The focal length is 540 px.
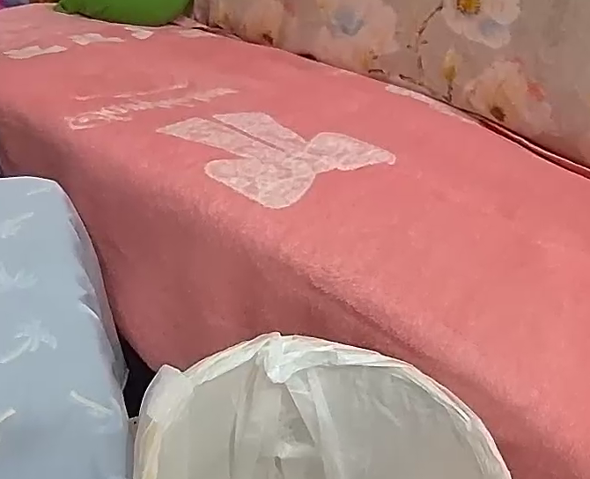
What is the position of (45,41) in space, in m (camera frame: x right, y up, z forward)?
(-0.474, 0.415, 0.958)

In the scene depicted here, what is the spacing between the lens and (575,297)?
52.8 centimetres

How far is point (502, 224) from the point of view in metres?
0.628

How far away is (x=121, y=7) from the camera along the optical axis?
3.983ft

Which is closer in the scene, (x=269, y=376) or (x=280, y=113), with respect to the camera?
(x=269, y=376)

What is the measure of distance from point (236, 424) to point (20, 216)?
0.312 metres

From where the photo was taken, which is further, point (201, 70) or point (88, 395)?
point (201, 70)

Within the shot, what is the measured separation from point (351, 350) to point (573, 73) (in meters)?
0.746

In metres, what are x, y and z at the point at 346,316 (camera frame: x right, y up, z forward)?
(0.044, -0.065, 0.463)

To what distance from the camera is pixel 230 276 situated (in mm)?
523

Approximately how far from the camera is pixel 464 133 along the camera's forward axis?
90.5 cm

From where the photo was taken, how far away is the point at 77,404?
33.0 cm

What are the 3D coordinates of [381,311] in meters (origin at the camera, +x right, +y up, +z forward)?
(0.072, -0.058, 0.449)

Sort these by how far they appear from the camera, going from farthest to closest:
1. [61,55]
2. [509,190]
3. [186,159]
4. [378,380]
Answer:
[61,55] > [509,190] > [186,159] > [378,380]

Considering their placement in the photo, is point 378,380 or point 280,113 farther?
point 280,113

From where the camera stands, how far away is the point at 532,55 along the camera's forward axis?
89.3 cm

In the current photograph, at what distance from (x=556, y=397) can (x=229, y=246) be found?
0.322 metres

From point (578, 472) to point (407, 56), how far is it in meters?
0.887

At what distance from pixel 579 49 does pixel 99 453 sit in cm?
95.0

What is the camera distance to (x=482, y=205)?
663mm

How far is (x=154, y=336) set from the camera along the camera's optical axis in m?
0.600

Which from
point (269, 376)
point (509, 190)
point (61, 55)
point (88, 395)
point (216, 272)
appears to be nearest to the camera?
point (88, 395)

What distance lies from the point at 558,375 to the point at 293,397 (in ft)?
0.748
